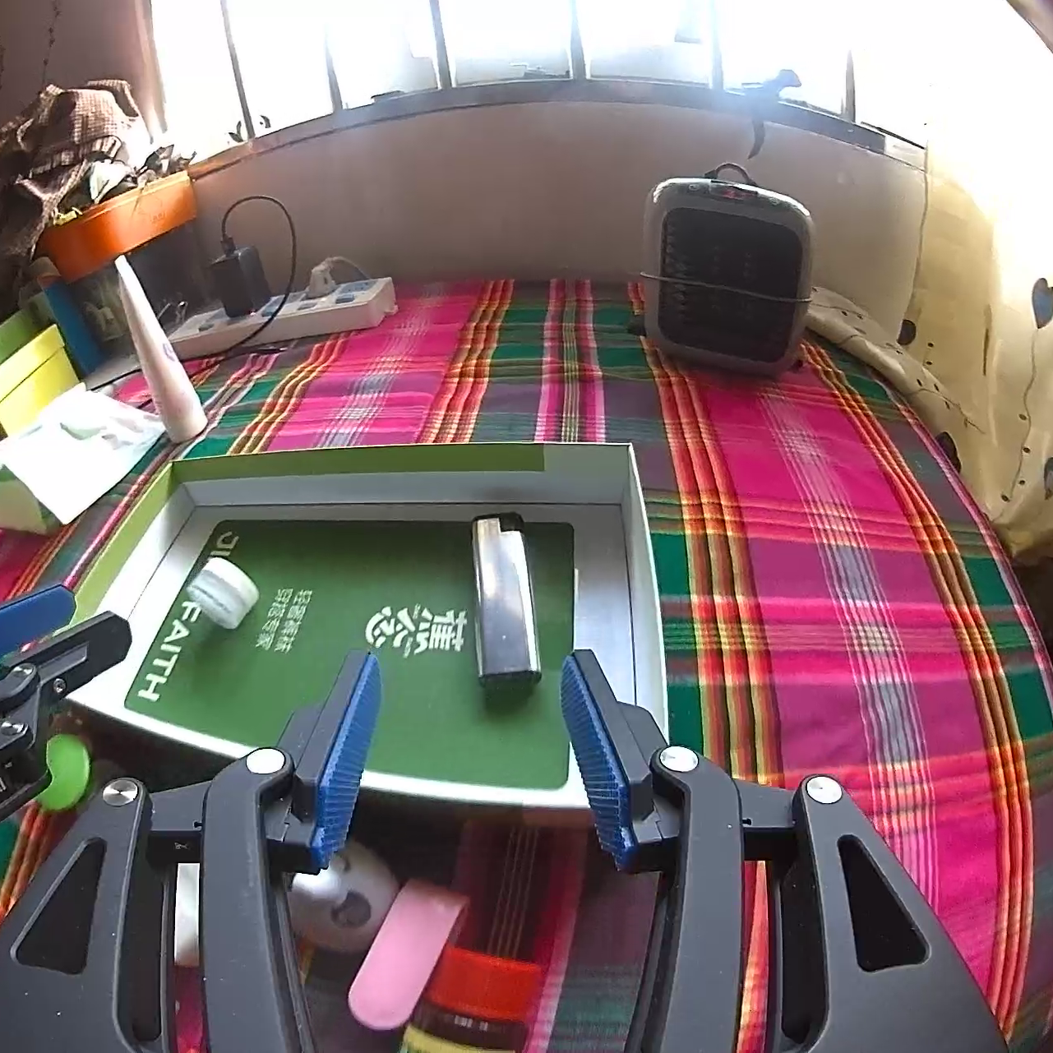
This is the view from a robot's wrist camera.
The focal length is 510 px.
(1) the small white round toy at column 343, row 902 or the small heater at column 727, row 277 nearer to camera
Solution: the small white round toy
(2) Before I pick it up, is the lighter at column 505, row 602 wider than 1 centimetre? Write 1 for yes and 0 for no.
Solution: 1
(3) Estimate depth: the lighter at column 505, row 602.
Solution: 18.7 centimetres
